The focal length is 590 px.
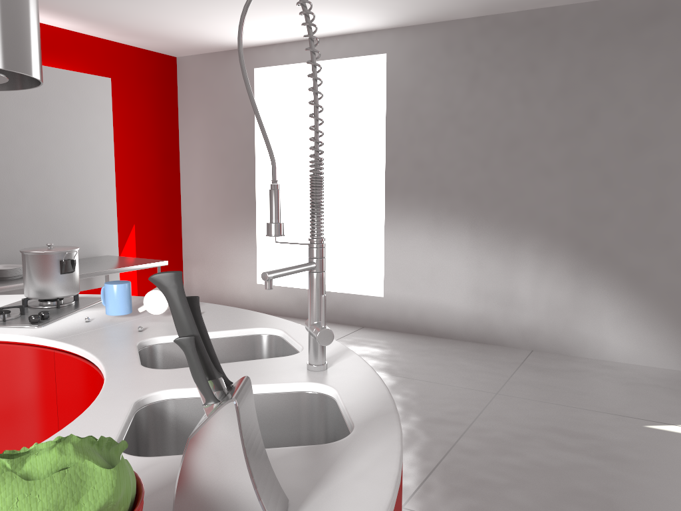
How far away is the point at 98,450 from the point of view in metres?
0.60

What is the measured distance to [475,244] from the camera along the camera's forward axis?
189 inches

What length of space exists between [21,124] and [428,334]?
3623mm

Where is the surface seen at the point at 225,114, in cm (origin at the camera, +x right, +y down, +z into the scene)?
(-115, -141, 590)

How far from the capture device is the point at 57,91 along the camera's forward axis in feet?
15.3

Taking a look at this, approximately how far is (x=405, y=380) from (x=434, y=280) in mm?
1284

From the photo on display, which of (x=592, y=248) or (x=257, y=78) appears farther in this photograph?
(x=257, y=78)

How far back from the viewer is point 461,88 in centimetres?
472

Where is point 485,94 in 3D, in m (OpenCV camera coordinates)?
(1.14, -1.26, 4.64)

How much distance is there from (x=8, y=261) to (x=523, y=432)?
12.4ft

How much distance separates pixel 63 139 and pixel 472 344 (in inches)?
146

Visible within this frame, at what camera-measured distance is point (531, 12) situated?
4.40m

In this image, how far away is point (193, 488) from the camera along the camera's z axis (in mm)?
728

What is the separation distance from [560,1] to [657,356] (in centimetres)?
264

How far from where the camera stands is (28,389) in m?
1.70

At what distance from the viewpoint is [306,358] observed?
1478 millimetres

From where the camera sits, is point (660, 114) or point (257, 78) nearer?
point (660, 114)

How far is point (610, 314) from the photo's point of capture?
14.3ft

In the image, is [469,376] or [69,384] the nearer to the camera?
[69,384]

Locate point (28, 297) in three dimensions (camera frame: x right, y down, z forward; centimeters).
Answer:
(-107, 15, 203)

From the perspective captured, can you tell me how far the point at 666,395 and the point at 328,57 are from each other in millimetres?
3761

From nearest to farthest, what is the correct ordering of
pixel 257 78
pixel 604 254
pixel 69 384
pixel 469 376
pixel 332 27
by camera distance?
pixel 69 384 < pixel 469 376 < pixel 604 254 < pixel 332 27 < pixel 257 78

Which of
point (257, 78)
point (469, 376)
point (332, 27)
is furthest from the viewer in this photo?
point (257, 78)
